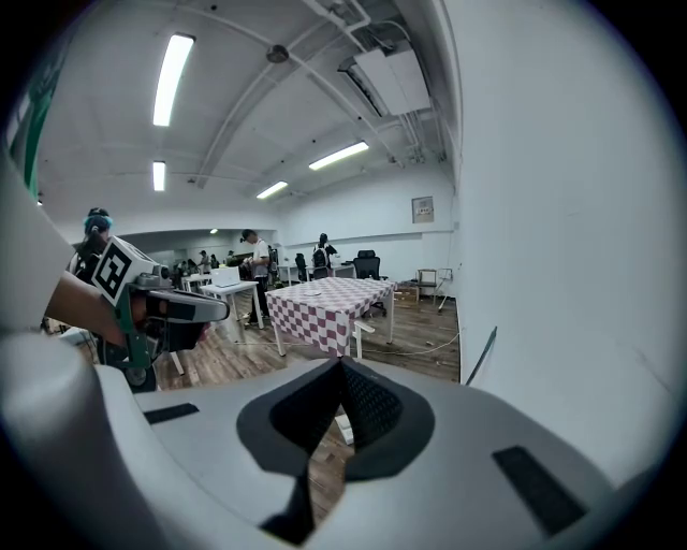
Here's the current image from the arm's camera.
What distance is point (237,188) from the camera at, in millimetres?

4118 mm

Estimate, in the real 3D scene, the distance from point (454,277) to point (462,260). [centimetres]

90.2 cm

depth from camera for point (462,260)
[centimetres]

212.9 cm

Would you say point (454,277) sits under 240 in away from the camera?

yes

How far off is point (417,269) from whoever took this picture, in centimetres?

342.2 cm

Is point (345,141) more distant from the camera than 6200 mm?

no

